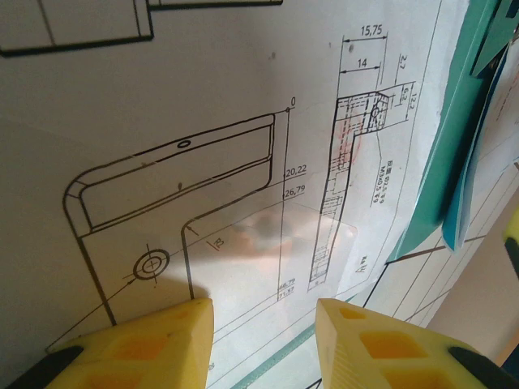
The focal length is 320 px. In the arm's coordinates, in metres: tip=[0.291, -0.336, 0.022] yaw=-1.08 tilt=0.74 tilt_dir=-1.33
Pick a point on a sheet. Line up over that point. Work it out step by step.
Sheet: pixel (203, 121)
Where the gripper would land: (243, 294)
Offset right in the picture ≈ -0.006 m
Offset up in the picture ≈ 0.058 m
Picture right, in the arm's axes = (cos(yaw), sin(yaw)) = (cos(-1.08), sin(-1.08)) = (0.471, -0.882)
Picture up, in the arm's axes = (-sin(yaw), cos(yaw)) = (0.882, 0.471)
Move = offset right * picture right + offset up * picture up = -0.006 * (0.471, -0.882) + 0.058 * (0.882, 0.471) = (0.048, 0.033) m
Goal = tip + move = (0.291, -0.336) + (0.048, 0.033) = (0.339, -0.303) m
Length of the move = sqrt(0.048^2 + 0.033^2) = 0.058 m
Lined up before moving (within 0.02 m)? 0.058 >= 0.02, so no
